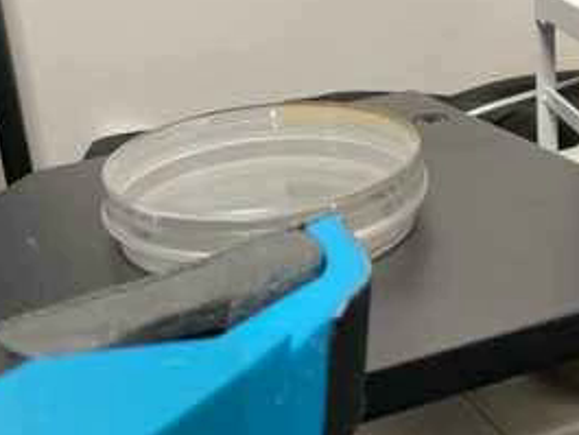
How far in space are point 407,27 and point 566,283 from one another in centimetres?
74.4

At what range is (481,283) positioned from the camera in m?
0.245

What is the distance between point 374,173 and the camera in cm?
27.8

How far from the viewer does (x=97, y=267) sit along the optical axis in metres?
0.269

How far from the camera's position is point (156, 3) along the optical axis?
36.29 inches

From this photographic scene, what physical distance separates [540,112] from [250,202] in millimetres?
537

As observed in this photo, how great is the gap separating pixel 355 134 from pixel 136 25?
671 mm

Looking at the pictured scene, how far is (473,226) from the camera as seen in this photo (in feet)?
0.905

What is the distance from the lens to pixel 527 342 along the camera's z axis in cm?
22.6

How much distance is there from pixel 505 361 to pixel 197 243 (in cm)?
7.9

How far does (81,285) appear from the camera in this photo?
259 millimetres

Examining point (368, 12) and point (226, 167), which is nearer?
point (226, 167)

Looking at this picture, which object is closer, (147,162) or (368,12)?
(147,162)

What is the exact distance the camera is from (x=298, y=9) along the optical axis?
940 mm

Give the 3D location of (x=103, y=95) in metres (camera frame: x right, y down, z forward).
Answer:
(-0.182, -0.120, 0.950)

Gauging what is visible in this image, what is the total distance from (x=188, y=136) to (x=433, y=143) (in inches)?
3.45

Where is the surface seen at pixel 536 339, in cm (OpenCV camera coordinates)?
(5.4, 2.6, 22.7)

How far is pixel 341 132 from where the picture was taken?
0.984 ft

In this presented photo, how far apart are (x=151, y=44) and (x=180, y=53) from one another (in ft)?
0.095

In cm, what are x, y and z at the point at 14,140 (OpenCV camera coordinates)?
(-26.1, -7.2, 91.6)
